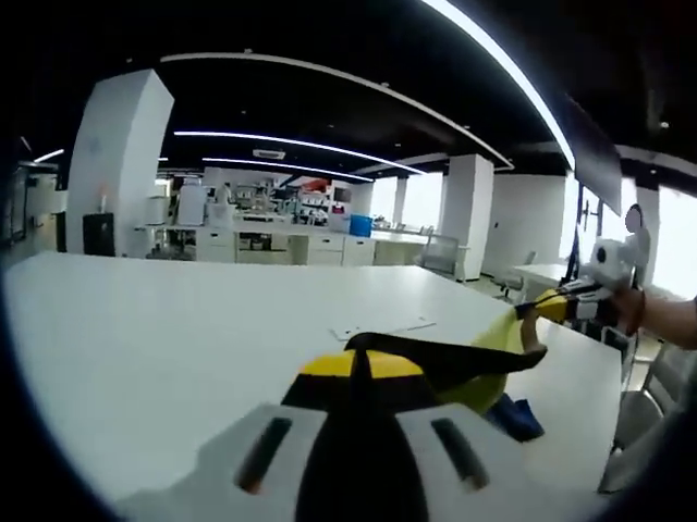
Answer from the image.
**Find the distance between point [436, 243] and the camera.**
about 3.0 metres

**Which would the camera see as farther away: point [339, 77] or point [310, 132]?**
point [310, 132]

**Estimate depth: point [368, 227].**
about 2.8 metres

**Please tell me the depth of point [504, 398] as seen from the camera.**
about 0.3 metres

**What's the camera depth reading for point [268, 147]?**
about 5.1 metres

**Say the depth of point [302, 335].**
about 0.5 metres

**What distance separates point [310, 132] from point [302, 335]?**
about 4.7 metres

